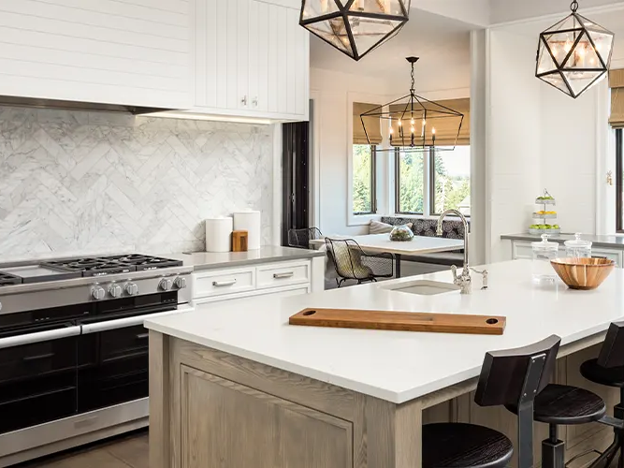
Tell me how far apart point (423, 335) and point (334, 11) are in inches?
45.0

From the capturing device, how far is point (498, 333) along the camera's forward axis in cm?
229

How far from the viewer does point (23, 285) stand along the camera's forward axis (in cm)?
345

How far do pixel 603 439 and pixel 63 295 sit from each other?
2.75 metres

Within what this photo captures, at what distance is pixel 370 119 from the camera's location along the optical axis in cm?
894

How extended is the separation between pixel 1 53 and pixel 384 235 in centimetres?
503

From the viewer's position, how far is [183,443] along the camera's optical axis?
257 centimetres

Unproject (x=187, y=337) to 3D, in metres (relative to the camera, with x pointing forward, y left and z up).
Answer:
(2.40, 0.41, -0.34)

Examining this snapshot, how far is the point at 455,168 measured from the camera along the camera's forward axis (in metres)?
8.88

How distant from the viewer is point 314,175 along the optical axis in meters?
8.32

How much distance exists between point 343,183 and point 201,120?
3.93 m

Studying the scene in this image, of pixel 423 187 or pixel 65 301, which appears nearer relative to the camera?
pixel 65 301

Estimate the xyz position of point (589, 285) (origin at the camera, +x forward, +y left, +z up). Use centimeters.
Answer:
(322, -128, -24)

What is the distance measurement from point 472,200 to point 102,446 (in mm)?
3757

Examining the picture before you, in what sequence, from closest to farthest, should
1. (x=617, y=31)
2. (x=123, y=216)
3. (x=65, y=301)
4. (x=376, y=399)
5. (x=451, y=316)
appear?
1. (x=376, y=399)
2. (x=451, y=316)
3. (x=65, y=301)
4. (x=123, y=216)
5. (x=617, y=31)

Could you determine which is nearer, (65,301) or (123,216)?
(65,301)

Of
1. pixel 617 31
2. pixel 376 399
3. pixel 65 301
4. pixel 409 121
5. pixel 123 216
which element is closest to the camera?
pixel 376 399

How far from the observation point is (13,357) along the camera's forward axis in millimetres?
3465

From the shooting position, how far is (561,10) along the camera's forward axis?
551 cm

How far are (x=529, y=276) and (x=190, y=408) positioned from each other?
2018 millimetres

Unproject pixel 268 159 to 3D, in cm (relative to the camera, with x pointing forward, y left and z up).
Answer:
(533, 32, 55)

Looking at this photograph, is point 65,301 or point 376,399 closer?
point 376,399

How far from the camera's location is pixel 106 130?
4475mm
